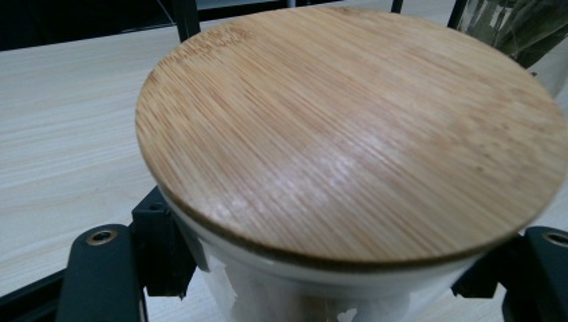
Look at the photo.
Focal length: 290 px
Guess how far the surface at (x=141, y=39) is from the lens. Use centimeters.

42.2 centimeters.

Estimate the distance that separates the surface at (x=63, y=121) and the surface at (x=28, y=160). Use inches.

2.1 inches.

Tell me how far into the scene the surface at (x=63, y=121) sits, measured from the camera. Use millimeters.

266 millimeters.

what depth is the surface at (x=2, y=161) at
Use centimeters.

22.5 centimeters.

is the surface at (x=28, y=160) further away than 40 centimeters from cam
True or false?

False.

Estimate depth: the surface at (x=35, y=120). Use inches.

10.5 inches.

